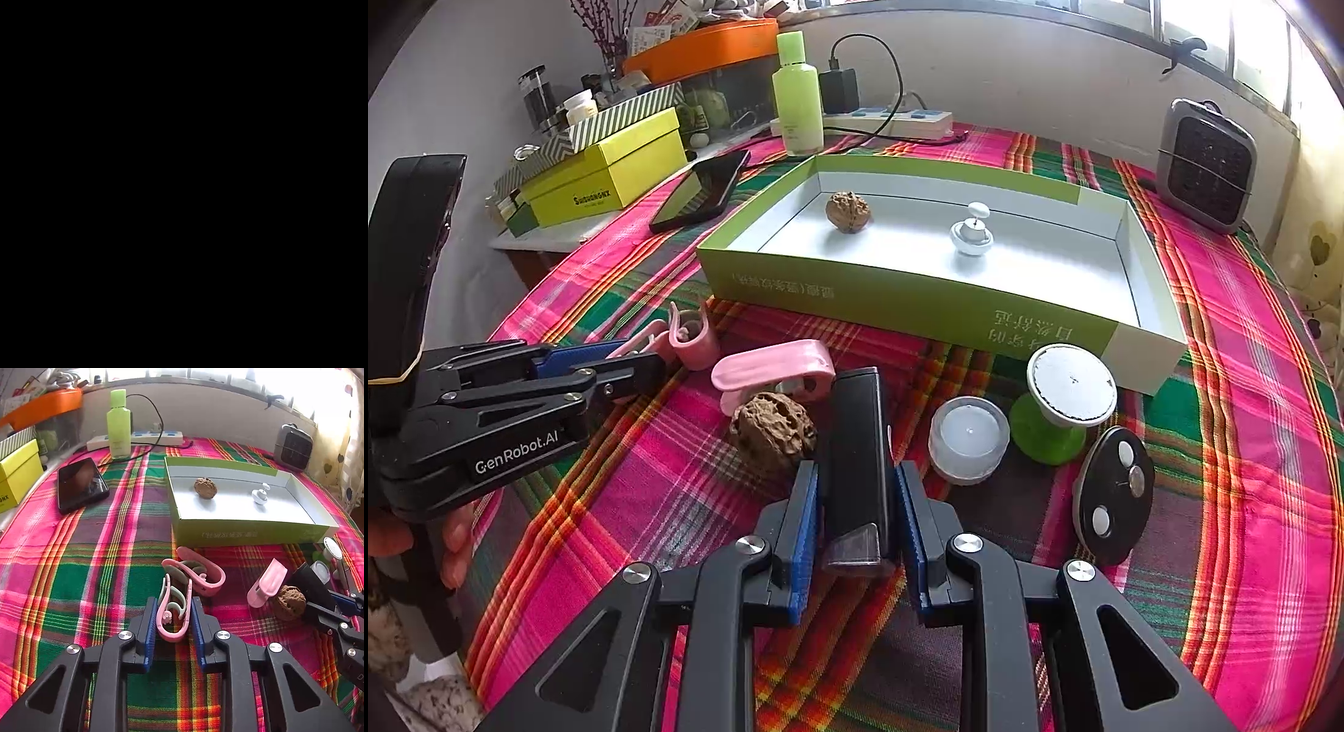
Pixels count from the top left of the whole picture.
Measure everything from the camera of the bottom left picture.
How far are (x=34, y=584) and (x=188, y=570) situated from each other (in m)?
0.148

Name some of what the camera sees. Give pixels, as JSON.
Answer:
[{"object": "pink clip", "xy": [173, 611]}]

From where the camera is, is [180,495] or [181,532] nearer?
[181,532]

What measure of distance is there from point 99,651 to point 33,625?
9.6 cm

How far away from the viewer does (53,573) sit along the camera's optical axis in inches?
5.15

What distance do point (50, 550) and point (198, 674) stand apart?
18.4 cm

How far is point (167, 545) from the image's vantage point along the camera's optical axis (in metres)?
0.163

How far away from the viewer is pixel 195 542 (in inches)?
6.14

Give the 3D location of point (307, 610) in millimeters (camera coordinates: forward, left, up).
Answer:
(114, -109, -50)

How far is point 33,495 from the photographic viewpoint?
21.7 cm

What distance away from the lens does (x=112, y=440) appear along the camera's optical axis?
0.884ft

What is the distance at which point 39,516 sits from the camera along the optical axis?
0.182m

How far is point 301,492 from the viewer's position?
0.800 ft

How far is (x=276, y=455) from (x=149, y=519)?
43.5cm

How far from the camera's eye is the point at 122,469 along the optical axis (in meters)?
0.267

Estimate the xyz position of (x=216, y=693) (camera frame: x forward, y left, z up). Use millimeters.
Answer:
(85, -25, -96)

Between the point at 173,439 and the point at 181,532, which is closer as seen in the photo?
the point at 181,532

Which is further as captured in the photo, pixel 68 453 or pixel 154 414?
pixel 154 414
